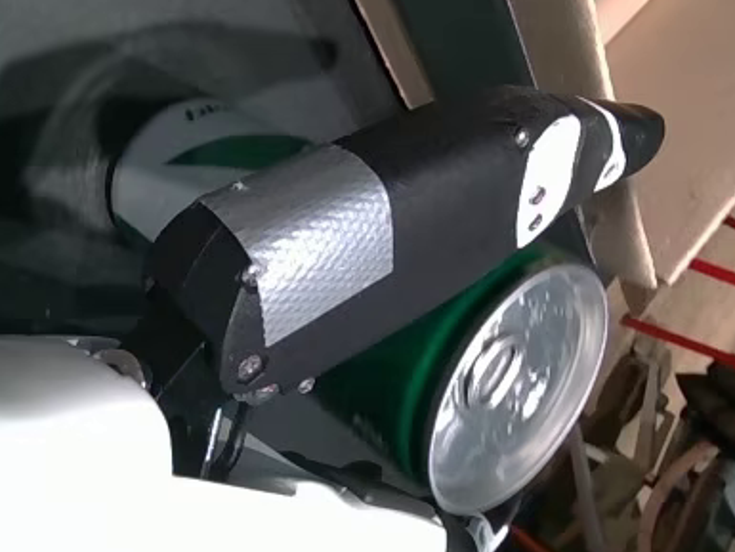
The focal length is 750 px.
distance from the can at pixel column 438, row 331 to the surface at column 724, row 467 - 229.1 cm.
the can at pixel column 438, row 331 depth estimate - 12.5 cm.
the surface at column 384, row 25 camera distance - 23.5 cm.
nearest pick (the surface at column 413, row 96, the surface at column 680, row 470) - The surface at column 413, row 96.
the surface at column 333, row 445 z distance from camera - 32.7 cm.
closer one (the surface at column 432, row 438, the surface at column 724, row 467) - The surface at column 432, row 438.
